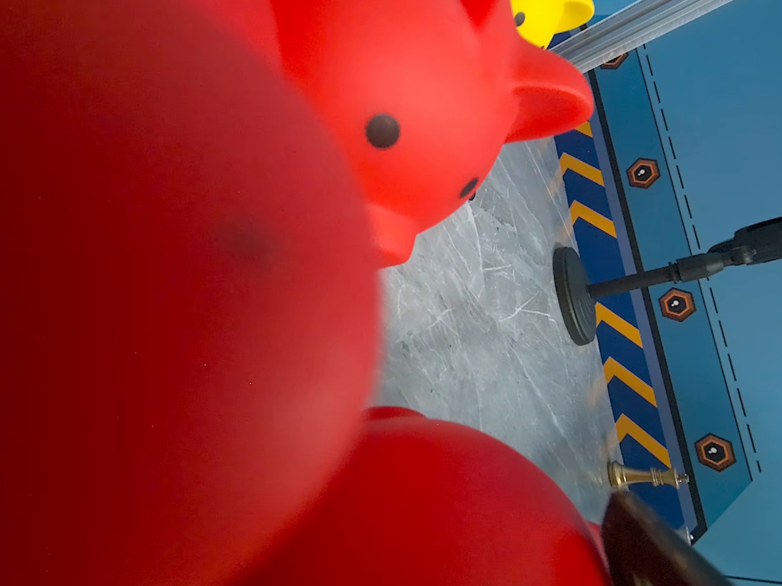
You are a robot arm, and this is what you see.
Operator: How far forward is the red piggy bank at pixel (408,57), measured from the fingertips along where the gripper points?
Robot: 3.8 cm
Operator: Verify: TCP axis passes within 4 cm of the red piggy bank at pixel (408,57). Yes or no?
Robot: No
